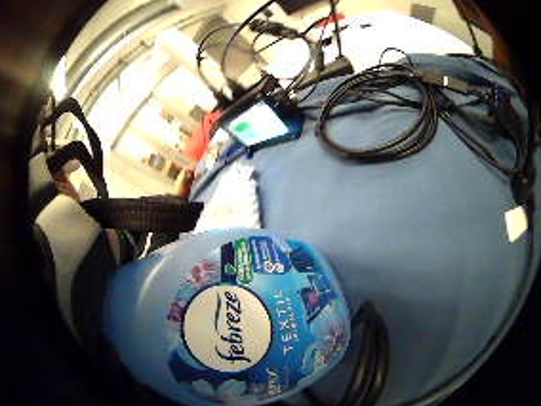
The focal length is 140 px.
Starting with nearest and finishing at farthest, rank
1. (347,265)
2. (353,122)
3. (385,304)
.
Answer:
(385,304) < (347,265) < (353,122)

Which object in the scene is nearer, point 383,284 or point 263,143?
point 383,284

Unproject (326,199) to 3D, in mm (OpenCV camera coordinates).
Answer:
(58, -3, 143)

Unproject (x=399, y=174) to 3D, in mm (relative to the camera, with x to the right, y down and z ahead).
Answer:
(116, -24, 97)

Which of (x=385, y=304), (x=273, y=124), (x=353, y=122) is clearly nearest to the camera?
(x=385, y=304)

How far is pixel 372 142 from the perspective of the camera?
124 mm

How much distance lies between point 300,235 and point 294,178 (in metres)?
0.076

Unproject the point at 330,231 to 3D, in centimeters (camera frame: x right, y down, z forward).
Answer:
(5.6, 2.8, 12.9)

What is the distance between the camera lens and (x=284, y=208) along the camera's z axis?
0.177 metres

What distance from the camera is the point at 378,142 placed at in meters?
0.120

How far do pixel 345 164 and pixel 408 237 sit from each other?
97 mm

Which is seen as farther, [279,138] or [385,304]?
[279,138]

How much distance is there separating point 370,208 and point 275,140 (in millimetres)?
187

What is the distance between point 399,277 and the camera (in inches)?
3.00

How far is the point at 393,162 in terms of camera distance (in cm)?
10.4

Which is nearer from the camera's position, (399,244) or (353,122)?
(399,244)

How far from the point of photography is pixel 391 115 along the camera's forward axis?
11.2cm

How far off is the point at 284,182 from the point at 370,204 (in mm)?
113

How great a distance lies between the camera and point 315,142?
18.4cm

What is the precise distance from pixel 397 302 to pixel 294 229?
0.120 meters

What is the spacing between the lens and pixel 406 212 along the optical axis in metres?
0.085

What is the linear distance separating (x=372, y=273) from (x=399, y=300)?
3.2 centimetres

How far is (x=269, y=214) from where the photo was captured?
0.191 m
